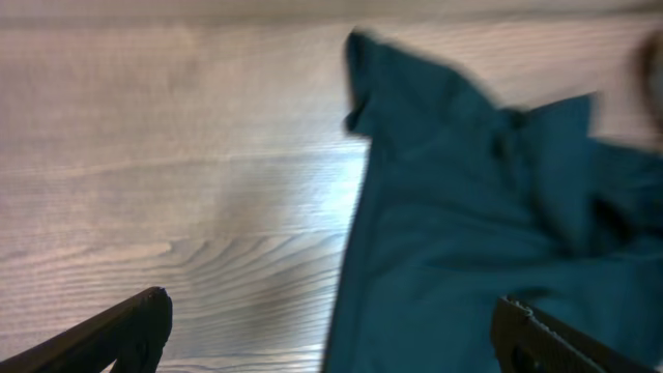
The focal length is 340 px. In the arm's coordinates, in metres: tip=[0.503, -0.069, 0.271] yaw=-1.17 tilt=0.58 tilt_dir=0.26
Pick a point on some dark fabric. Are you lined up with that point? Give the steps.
Dark fabric: pixel (512, 207)
Where the gripper would land: (308, 246)
Gap right in the picture ≈ 0.239 m
Gap up in the picture ≈ 0.046 m
Picture right, in the arm's axes = (cos(yaw), sin(yaw)) = (cos(-1.17), sin(-1.17)) = (0.390, -0.921)
Picture up, in the arm's axes = (-sin(yaw), cos(yaw)) = (0.921, 0.390)
Move = gap right × picture right + gap up × picture up = 0.239 × (0.390, -0.921) + 0.046 × (0.921, 0.390) = (0.136, -0.202) m
New position = tip + move = (0.503, -0.069) + (0.136, -0.202) = (0.639, -0.271) m
Distance to move = √(0.136² + (-0.202)²) = 0.244 m
Lined up (within 0.02 m)? 0.244 ≥ 0.02, so no
